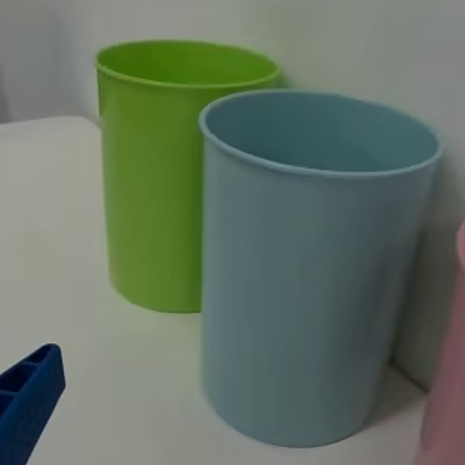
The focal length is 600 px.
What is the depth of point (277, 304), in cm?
38.1
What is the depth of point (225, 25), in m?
0.63
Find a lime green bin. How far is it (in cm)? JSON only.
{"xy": [148, 107], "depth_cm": 47.1}
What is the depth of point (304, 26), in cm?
53.2
